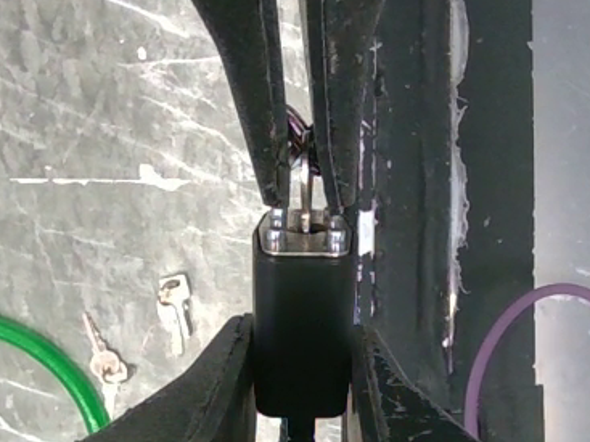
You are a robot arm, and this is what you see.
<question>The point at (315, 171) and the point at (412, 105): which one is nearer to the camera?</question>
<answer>point at (315, 171)</answer>
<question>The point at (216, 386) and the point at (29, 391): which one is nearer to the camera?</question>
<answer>point at (216, 386)</answer>
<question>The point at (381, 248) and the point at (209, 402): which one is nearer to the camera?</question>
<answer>point at (209, 402)</answer>
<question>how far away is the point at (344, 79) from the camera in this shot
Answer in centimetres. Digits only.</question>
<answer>10.4</answer>
